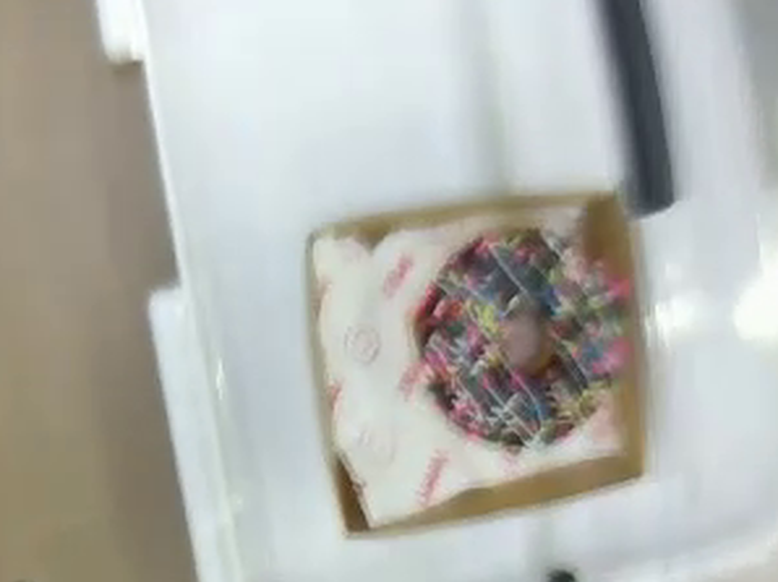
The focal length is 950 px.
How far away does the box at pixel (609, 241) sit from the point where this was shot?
Roughly 391 mm from the viewpoint.
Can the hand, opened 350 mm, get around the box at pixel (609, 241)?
yes
